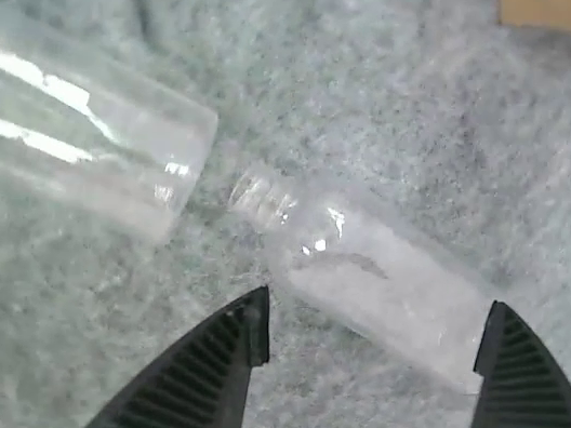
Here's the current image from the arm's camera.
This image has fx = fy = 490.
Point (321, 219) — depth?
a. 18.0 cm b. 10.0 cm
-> a. 18.0 cm
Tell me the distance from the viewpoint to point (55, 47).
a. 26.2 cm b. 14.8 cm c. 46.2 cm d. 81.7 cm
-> b. 14.8 cm
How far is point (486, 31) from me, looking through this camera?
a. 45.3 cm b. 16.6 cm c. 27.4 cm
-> b. 16.6 cm
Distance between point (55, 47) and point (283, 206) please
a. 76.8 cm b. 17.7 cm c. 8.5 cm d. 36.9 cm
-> c. 8.5 cm
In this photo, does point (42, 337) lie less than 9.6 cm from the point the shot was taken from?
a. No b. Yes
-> a. No
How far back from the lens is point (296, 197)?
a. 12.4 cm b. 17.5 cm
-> b. 17.5 cm
